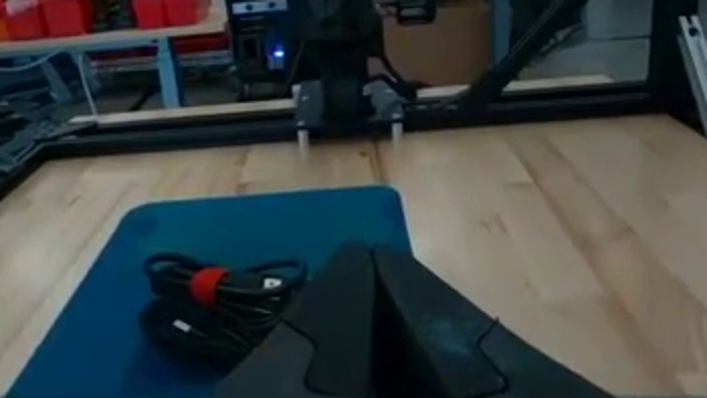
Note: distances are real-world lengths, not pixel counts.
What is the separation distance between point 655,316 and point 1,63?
368.4cm

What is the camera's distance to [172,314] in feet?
1.291

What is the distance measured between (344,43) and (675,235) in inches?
15.16

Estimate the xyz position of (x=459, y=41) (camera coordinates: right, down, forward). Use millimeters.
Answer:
(389, -584, 2416)

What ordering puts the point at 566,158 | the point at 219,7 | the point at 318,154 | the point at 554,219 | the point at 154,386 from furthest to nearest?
the point at 219,7 → the point at 318,154 → the point at 566,158 → the point at 554,219 → the point at 154,386

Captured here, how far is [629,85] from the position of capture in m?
0.803

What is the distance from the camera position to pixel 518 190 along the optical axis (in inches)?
23.43

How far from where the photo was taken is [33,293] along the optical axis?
1.579ft

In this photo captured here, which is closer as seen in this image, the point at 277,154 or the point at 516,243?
the point at 516,243

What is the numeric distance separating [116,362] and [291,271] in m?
0.114

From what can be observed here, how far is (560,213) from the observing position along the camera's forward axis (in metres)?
0.551

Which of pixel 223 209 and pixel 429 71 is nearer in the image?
pixel 223 209

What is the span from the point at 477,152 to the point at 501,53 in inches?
72.22

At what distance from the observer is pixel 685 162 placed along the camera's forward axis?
627 mm

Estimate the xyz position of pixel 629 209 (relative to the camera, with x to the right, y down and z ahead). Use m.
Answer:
(0.224, 0.008, 0.546)

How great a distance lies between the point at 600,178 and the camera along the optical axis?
606 mm

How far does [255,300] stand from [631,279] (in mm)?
252

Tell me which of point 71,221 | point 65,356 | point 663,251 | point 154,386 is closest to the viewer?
point 65,356

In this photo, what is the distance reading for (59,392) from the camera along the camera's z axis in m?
0.312

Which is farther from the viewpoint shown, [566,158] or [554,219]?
[566,158]

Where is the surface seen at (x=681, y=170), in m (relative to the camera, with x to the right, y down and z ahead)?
(0.300, -0.027, 0.613)

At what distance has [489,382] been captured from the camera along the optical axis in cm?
6.4

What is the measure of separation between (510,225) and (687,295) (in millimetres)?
142
